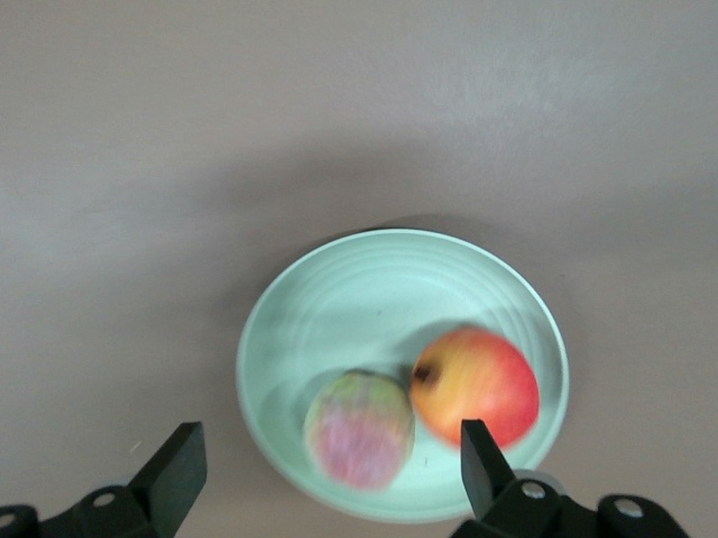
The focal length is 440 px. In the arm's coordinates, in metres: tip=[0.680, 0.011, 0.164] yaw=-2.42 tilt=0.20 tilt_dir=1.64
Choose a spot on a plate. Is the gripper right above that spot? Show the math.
Plate: at (360, 303)
Going straight down, the gripper lands at: (370, 295)
Gap right in the image ≈ -0.007 m
Gap up in the image ≈ -0.006 m
Image right, in the arm's axes = (cos(yaw), sin(yaw)) = (cos(-2.42), sin(-2.42)) = (-0.751, -0.661)
Image up, in the arm's axes = (-sin(yaw), cos(yaw)) = (0.661, -0.751)
Move = gap right × image right + gap up × image up = -0.007 × (-0.751, -0.661) + (-0.006) × (0.661, -0.751) = (0.001, 0.009) m
Target = tip + move = (0.680, 0.011) + (0.001, 0.009) = (0.681, 0.020) m
Distance to move = √(0.001² + 0.009²) = 0.009 m
Lined up (within 0.02 m)? 0.009 < 0.02, so yes
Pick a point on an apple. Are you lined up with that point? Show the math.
Apple: at (469, 374)
Going straight down, the gripper lands at: (370, 295)
Gap right in the image ≈ 0.064 m
Gap up in the image ≈ -0.027 m
Image right, in the arm's axes = (cos(yaw), sin(yaw)) = (cos(-2.42), sin(-2.42)) = (-0.751, -0.661)
Image up, in the arm's axes = (-sin(yaw), cos(yaw)) = (0.661, -0.751)
Move = gap right × image right + gap up × image up = 0.064 × (-0.751, -0.661) + (-0.027) × (0.661, -0.751) = (-0.066, -0.022) m
Target = tip + move = (0.680, 0.011) + (-0.066, -0.022) = (0.614, -0.011) m
Distance to move = √((-0.066)² + (-0.022)²) = 0.070 m
Lined up (within 0.02 m)? 0.070 ≥ 0.02, so no
